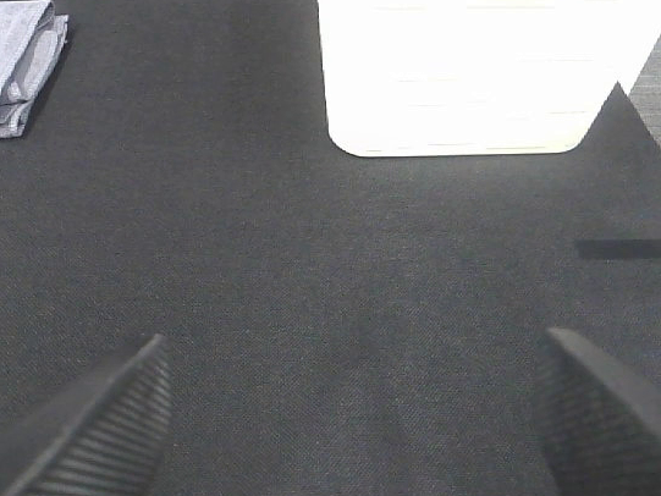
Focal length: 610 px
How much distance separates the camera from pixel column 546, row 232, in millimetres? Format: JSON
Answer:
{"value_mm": 466}
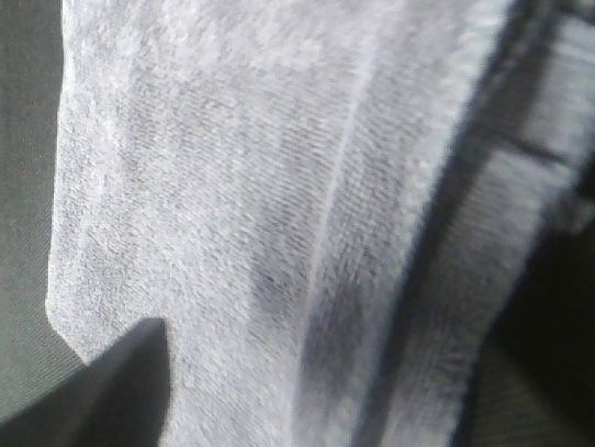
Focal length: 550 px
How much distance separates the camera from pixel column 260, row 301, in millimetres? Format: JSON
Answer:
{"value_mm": 141}
